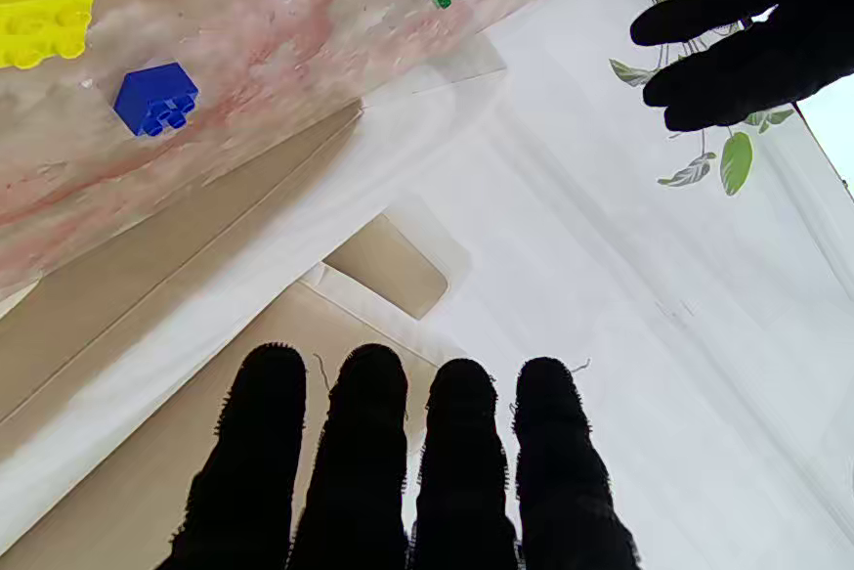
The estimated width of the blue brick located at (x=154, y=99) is 46 mm.
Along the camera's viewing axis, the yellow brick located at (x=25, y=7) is 171 mm out.
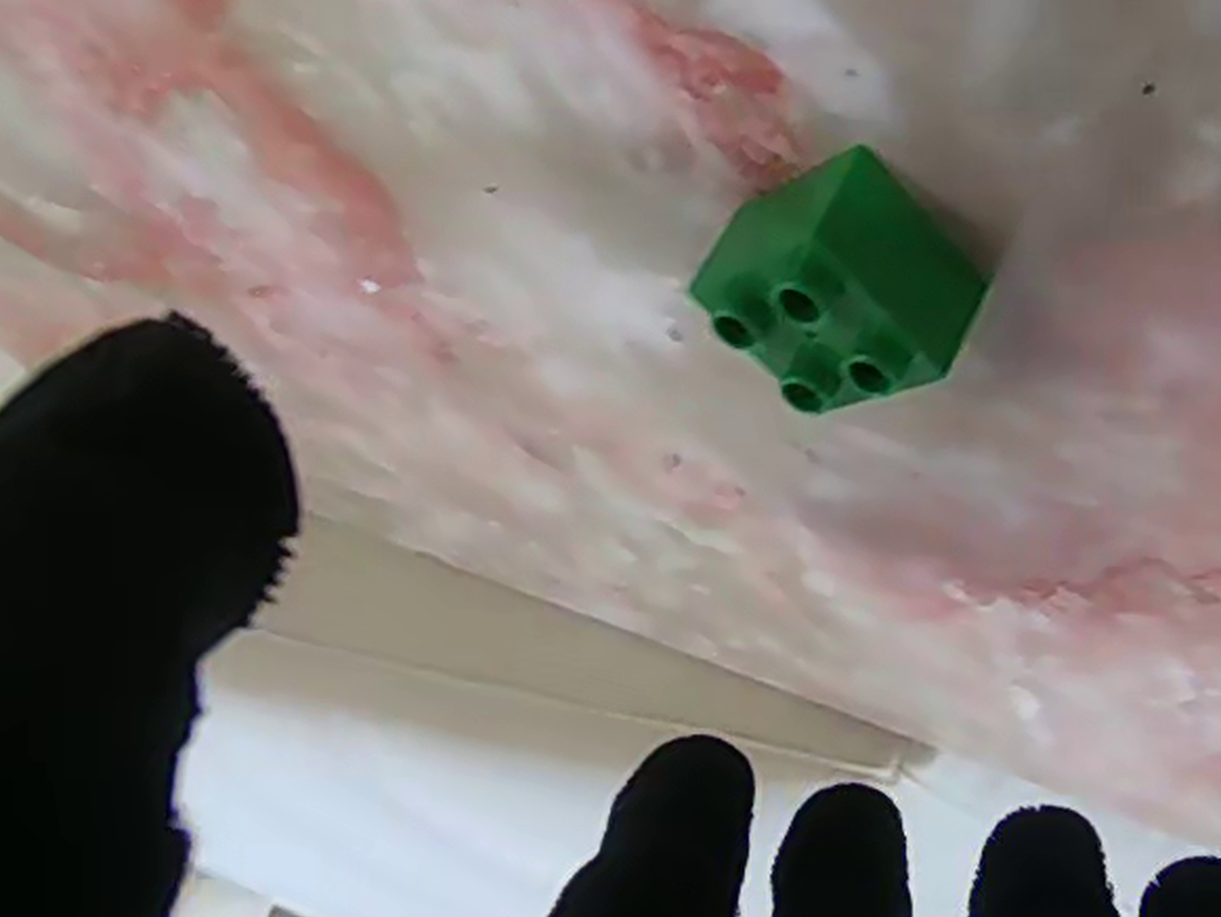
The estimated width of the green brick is 45 mm.
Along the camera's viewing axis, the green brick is 179 mm out.
